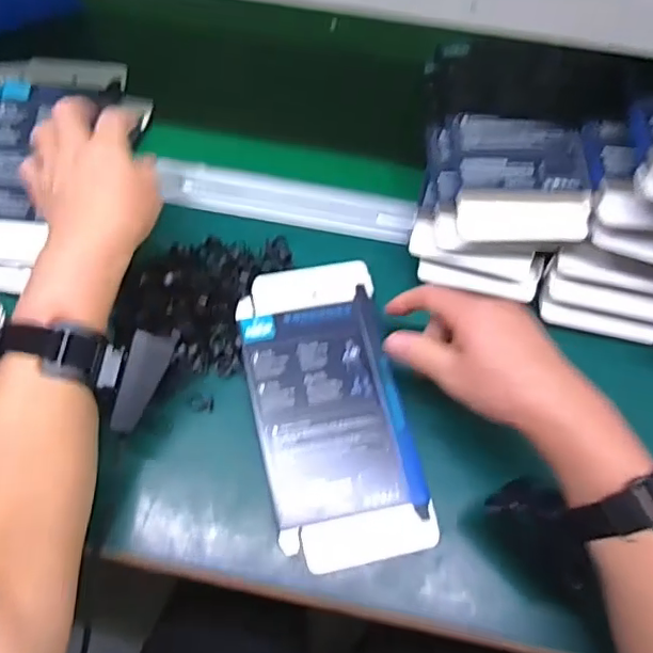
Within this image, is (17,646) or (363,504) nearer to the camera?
(17,646)

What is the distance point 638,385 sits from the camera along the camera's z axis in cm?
49.6

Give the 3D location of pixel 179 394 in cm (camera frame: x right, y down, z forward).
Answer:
(-11.1, 5.1, 44.8)

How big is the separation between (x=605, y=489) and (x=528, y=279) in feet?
0.63

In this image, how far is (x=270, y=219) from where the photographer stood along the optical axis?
532 mm

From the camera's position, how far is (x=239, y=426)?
1.447ft

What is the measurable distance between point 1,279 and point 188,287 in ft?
0.47

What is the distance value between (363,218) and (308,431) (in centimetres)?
20.9

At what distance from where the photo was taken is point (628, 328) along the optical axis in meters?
0.48

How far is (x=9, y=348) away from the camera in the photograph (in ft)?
1.16

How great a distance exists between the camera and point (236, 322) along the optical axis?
0.46 metres

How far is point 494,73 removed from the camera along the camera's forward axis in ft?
1.65

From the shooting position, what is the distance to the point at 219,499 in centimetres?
41.8

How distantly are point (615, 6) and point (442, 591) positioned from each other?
449mm

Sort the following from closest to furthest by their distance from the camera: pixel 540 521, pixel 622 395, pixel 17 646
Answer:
pixel 17 646, pixel 540 521, pixel 622 395

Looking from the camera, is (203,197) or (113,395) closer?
(113,395)

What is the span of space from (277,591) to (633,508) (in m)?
0.23

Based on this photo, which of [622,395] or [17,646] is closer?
[17,646]

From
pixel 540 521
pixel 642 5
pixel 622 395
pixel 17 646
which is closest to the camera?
pixel 17 646

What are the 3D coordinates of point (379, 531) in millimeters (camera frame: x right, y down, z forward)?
(36, 142, 411)

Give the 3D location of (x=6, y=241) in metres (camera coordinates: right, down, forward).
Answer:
(-0.254, -0.067, 0.466)

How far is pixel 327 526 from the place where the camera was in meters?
0.41

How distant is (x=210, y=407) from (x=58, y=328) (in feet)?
0.43
